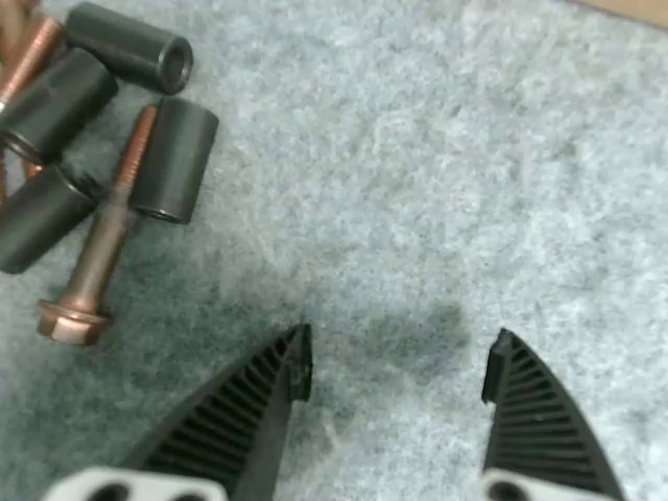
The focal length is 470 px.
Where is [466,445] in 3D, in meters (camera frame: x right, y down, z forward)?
(0.032, 0.052, 0.126)

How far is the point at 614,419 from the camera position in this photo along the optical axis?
0.125 metres

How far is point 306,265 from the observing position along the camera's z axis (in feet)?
0.446

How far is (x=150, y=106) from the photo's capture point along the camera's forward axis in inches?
5.41

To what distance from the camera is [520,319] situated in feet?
0.428

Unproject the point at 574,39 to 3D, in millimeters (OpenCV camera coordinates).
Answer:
(69, -64, 142)

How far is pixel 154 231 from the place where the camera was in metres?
0.140

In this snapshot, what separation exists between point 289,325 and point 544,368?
6.7 centimetres

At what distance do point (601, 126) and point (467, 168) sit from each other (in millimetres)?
41

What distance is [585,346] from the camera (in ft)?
0.421

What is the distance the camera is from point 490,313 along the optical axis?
5.16 inches

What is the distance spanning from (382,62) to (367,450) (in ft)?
0.371

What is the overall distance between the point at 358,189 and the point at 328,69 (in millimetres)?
39

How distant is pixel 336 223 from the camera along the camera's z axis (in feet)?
0.450

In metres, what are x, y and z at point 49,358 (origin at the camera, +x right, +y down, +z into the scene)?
(-0.085, 0.031, 0.136)

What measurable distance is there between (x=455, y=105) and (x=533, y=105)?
2.3 cm

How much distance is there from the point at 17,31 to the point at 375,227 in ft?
0.408

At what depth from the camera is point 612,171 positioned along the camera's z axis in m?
0.136
